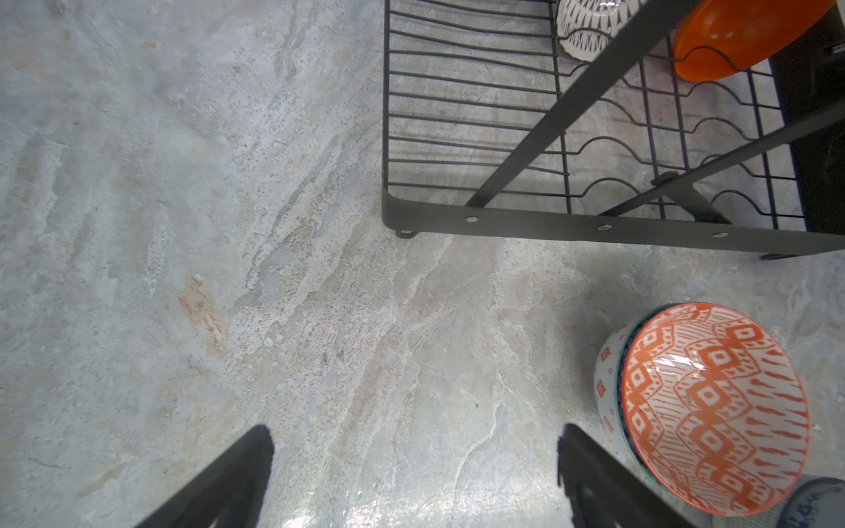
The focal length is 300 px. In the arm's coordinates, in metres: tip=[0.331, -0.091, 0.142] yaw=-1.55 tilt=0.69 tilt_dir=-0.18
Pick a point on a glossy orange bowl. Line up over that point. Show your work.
Glossy orange bowl: pixel (746, 28)
Where the gripper would land: (389, 378)
Offset right in the picture ≈ 0.316 m
Offset up in the picture ≈ 0.282 m
Picture right, in the arm's axes = (cos(yaw), sin(yaw)) = (cos(-1.55), sin(-1.55)) = (0.021, -1.000)
Picture up, in the arm's axes = (-sin(yaw), cos(yaw)) = (1.000, 0.021)
Move = offset right * picture right + offset up * picture up = 0.316 * (0.021, -1.000) + 0.282 * (1.000, 0.021) = (0.289, -0.310) m
Target = tip + move = (0.331, -0.091) + (0.289, -0.310) = (0.620, -0.401) m
Distance to move = sqrt(0.289^2 + (-0.310)^2) = 0.424 m
Lined up already (within 0.02 m)? 0.424 >= 0.02, so no
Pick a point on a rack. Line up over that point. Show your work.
Rack: pixel (485, 89)
Where the gripper would land: (389, 378)
Offset right in the picture ≈ 0.084 m
Offset up in the picture ≈ 0.234 m
Picture right, in the arm's axes = (cos(yaw), sin(yaw)) = (cos(-1.55), sin(-1.55)) = (0.021, -1.000)
Picture up, in the arm's axes = (-sin(yaw), cos(yaw)) = (1.000, 0.021)
Move = offset right * picture right + offset up * picture up = 0.084 * (0.021, -1.000) + 0.234 * (1.000, 0.021) = (0.236, -0.079) m
Target = tip + move = (0.331, -0.091) + (0.236, -0.079) = (0.567, -0.170) m
Distance to move = sqrt(0.236^2 + (-0.079)^2) = 0.249 m
Lined up already (within 0.02 m)? 0.249 >= 0.02, so no
